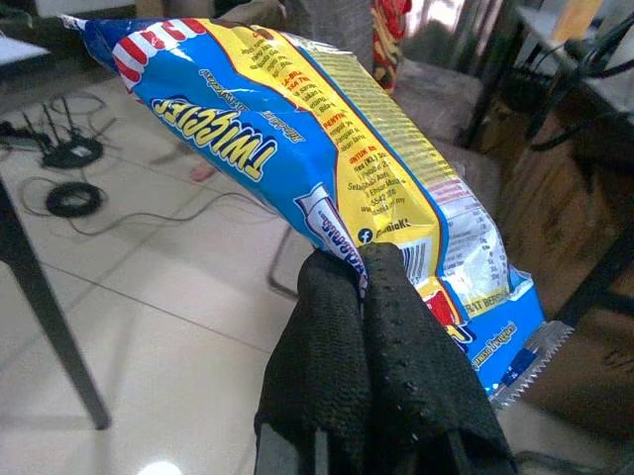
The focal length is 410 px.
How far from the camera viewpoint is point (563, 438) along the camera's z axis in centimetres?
91.5

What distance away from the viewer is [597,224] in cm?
68.3

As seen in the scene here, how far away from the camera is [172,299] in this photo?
101.2 centimetres

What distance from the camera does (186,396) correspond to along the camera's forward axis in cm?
84.8

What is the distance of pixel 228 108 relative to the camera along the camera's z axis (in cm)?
10.1

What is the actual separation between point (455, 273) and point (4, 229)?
50.9 cm

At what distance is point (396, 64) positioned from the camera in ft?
3.959

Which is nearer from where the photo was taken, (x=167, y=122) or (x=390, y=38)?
(x=167, y=122)

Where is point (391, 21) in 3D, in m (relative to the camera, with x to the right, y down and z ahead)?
(0.205, -0.633, 1.161)

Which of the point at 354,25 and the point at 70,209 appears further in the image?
the point at 70,209

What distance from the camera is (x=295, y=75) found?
0.396 ft

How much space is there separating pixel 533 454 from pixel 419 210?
38.23 inches

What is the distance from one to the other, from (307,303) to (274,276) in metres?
1.059

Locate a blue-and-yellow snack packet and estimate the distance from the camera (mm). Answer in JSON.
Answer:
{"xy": [347, 157], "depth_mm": 111}

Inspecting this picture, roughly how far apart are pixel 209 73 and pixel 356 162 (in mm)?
45

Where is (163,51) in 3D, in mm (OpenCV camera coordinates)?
(-40, -48, 102)

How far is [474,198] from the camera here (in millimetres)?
141

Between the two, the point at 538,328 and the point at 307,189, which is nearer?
the point at 307,189
